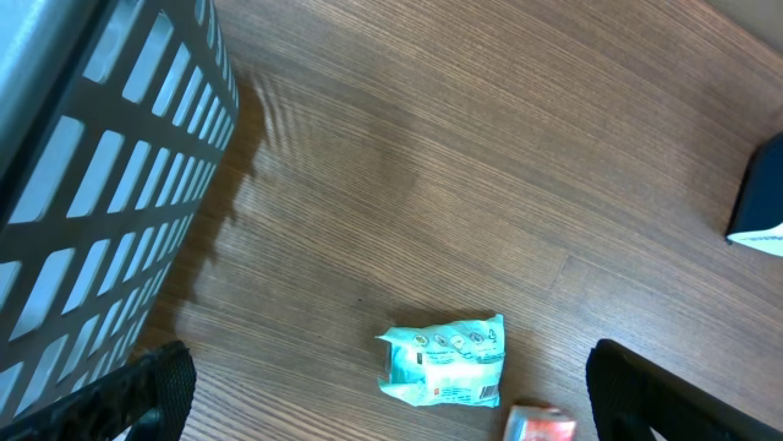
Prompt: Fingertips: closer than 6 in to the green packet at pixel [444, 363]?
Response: No.

